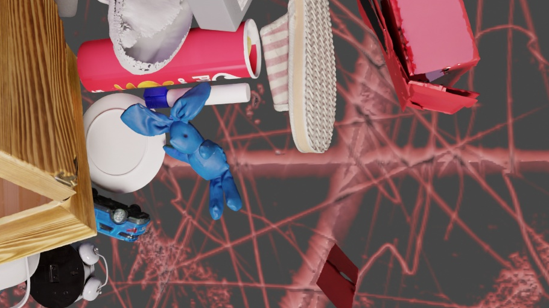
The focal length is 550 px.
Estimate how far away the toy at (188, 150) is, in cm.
66.7
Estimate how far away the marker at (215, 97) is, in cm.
69.4
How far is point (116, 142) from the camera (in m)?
0.734
